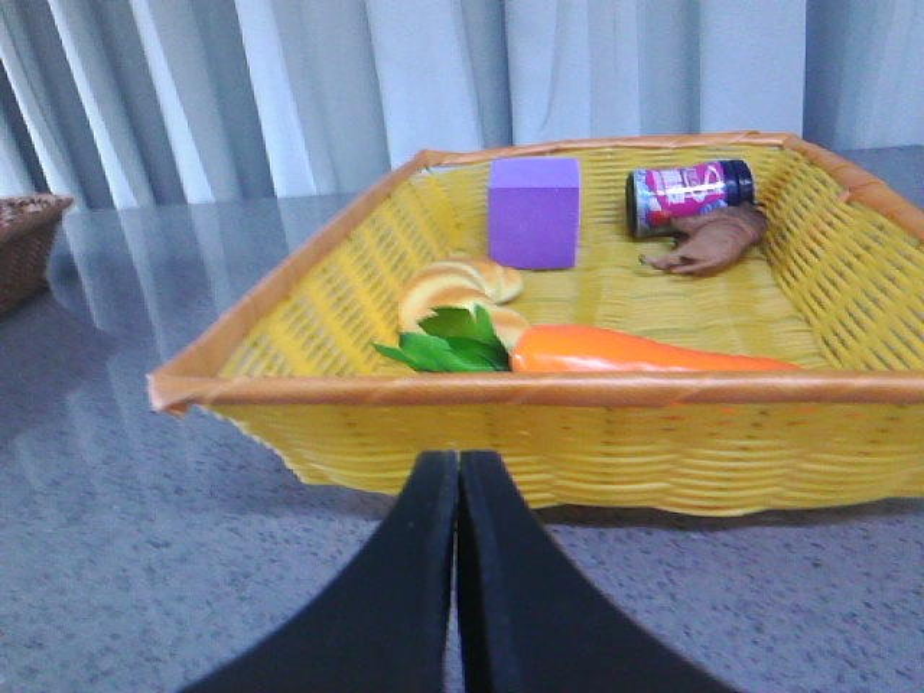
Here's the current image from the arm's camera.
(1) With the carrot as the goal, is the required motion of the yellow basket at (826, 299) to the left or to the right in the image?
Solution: left
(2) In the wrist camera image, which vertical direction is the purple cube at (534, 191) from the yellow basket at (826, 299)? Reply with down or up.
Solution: up
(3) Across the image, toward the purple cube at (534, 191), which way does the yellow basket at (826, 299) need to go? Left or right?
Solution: left
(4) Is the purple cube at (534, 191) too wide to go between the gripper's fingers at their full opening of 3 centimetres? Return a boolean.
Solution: true
